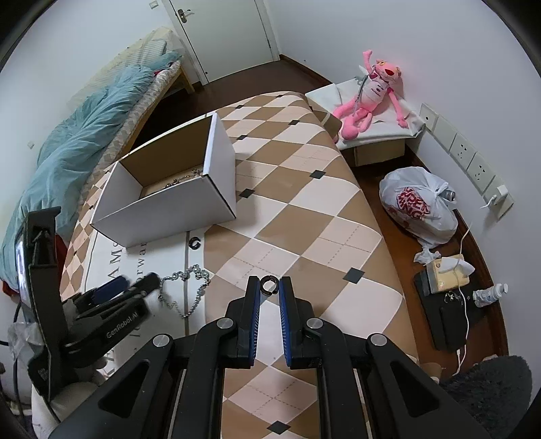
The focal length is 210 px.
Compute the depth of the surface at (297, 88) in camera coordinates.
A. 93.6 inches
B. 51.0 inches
B. 51.0 inches
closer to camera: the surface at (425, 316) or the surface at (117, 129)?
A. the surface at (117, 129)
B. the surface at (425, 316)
B. the surface at (425, 316)
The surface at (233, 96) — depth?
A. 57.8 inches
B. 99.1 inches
A. 57.8 inches
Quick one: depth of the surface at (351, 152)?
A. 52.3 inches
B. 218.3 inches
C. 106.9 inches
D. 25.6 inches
D. 25.6 inches
